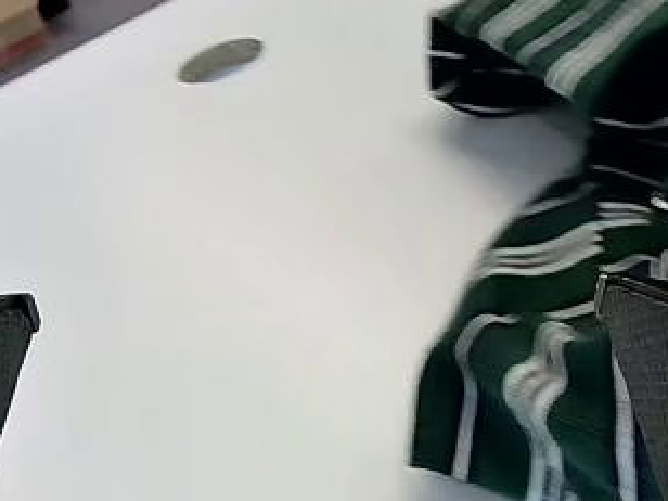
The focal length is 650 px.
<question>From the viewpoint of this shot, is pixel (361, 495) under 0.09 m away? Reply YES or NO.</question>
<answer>NO</answer>
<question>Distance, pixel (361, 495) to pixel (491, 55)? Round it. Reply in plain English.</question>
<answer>0.19 m</answer>
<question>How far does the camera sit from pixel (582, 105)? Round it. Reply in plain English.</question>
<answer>Maybe 0.23 m.</answer>
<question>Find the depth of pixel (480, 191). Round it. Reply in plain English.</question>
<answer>It's roughly 0.28 m from the lens.</answer>
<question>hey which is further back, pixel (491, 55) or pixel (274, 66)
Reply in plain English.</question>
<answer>pixel (274, 66)</answer>
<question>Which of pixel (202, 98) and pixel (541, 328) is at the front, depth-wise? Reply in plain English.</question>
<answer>That's pixel (541, 328).</answer>
